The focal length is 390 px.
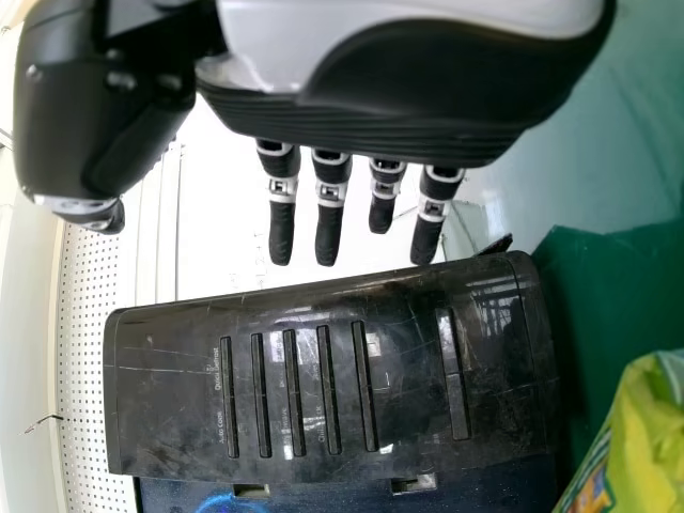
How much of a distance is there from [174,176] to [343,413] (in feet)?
4.848

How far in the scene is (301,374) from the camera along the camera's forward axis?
0.205 m

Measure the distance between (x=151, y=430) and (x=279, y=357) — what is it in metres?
0.096

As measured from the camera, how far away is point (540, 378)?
0.187 metres

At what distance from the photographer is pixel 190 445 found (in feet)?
0.637

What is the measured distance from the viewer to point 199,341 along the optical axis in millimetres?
217

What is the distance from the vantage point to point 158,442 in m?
0.195

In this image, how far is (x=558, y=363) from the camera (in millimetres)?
207

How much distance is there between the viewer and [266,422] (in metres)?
0.196

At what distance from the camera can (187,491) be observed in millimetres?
191

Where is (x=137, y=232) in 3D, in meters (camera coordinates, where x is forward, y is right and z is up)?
(1.410, -0.864, -0.008)

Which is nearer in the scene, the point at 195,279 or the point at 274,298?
the point at 274,298

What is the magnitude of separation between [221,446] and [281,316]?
0.084 m

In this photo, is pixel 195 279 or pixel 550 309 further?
pixel 195 279

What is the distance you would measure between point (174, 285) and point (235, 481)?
4.076 ft

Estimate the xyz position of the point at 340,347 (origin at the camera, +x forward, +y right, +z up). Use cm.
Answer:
(20.9, -0.8, -6.4)

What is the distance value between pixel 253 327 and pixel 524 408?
0.157 meters

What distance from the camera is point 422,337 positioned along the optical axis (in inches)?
8.07

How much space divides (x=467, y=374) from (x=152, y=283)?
4.528 ft

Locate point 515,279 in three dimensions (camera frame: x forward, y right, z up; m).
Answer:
(0.208, 0.090, -0.028)

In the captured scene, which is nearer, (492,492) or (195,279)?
(492,492)
